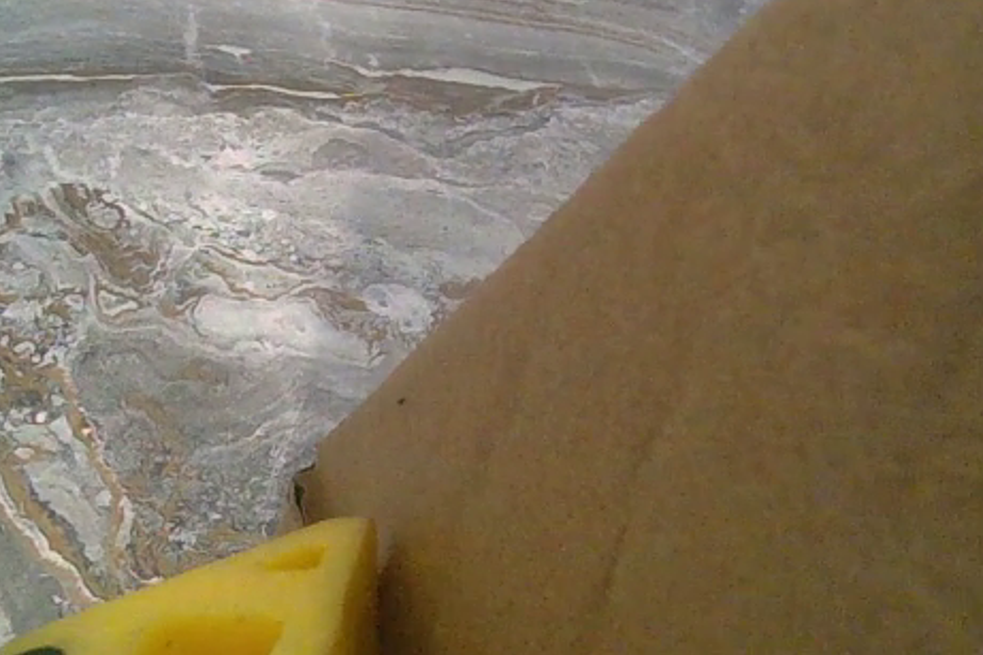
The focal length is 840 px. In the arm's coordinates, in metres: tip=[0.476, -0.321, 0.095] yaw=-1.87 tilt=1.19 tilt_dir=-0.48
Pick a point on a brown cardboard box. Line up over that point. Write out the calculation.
Brown cardboard box: pixel (749, 474)
Spot straight below the gripper: (461, 561)
Gap right in the image ≈ 0.000 m
Gap up in the image ≈ -0.009 m, ignoring height (the point only appears above the landing spot because of the viewpoint)
Image right, in the arm's axes = (cos(yaw), sin(yaw)) = (cos(-1.87), sin(-1.87)) = (-0.295, -0.956)
Image up, in the arm's axes = (-sin(yaw), cos(yaw)) = (0.956, -0.295)
Move = gap right · image right + gap up · image up = 0.000 · (-0.295, -0.956) + (-0.009) · (0.956, -0.295) = (-0.009, 0.003) m
Target = tip + move = (0.476, -0.321) + (-0.009, 0.003) = (0.467, -0.318) m
Length of the move = √((-0.009)² + 0.003²) = 0.009 m
Lined up to begin with (within 0.02 m)? 0.009 < 0.02, so yes
